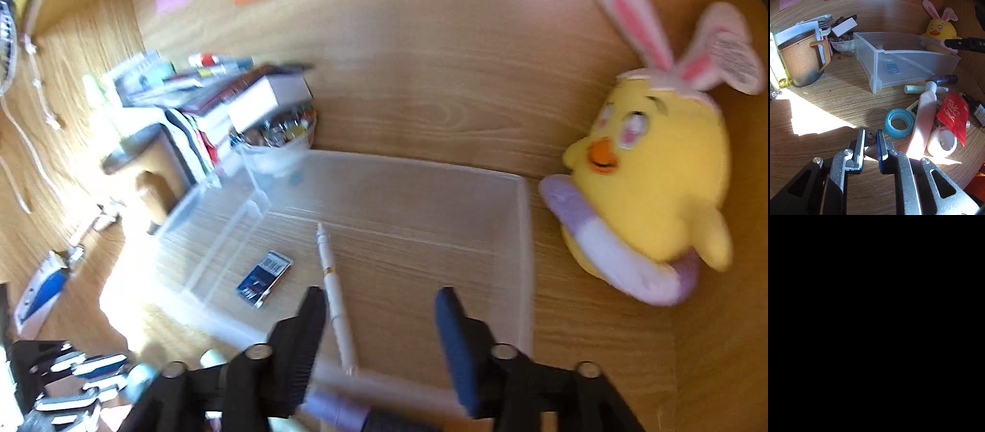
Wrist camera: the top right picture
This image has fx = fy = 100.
Prompt: nearer the camera? the purple stick @ (945, 79) or the blue tape roll @ (898, 123)
Response: The blue tape roll is closest.

Prompt: How far do you reckon the blue tape roll @ (898, 123) is from the small blue card @ (892, 66)?
Response: About 87 millimeters.

Prompt: How far away does the small blue card @ (892, 66) sit from the point where this was shot?
Response: Depth: 147 millimeters.

Prompt: The brown mug @ (802, 58) — depth?
Response: Depth: 132 millimeters.

Prompt: What is the depth value of the red packet @ (952, 112)?
Response: The camera is 116 millimeters from the red packet @ (952, 112).

Prompt: From this vantage point, how far off is point (861, 138)?
Response: 98 millimeters, roughly.

Prompt: Quick one: the white tube @ (924, 115) nearer the lens than point (817, 76)? True or false?
Response: True

Prompt: distance from point (861, 138) to point (898, 66)?
Response: Roughly 121 millimeters.

